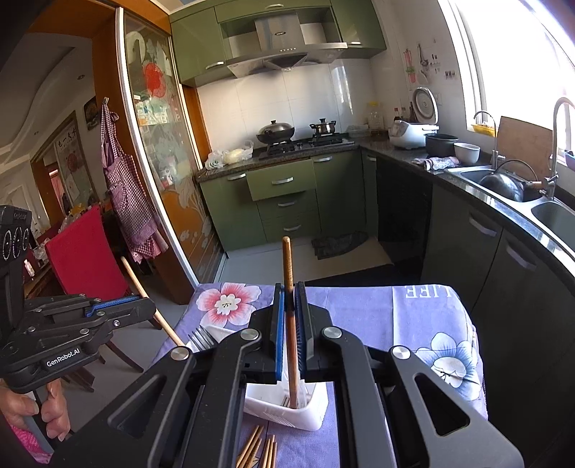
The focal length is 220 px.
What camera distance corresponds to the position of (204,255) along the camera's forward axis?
1.555 m

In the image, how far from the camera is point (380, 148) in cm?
125.2

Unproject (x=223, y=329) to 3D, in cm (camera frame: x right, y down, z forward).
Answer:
(-6.7, 9.9, 21.8)

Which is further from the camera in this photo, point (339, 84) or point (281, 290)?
point (339, 84)

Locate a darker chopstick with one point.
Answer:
(288,266)

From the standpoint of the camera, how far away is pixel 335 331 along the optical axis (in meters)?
0.078

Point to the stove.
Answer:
[306,142]

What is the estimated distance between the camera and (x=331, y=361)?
69 mm

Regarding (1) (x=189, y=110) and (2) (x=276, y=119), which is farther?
(2) (x=276, y=119)

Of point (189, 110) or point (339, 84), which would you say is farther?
point (339, 84)

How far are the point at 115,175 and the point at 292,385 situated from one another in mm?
1279

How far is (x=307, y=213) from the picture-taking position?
1736mm

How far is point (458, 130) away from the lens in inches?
37.43

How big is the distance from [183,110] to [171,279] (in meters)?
1.320

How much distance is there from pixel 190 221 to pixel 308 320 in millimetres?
1508

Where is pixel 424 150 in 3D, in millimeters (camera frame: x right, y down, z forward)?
(807, -506, 1035)

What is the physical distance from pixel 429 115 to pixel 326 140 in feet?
2.819

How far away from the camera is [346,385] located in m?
0.053

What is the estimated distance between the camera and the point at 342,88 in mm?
1724
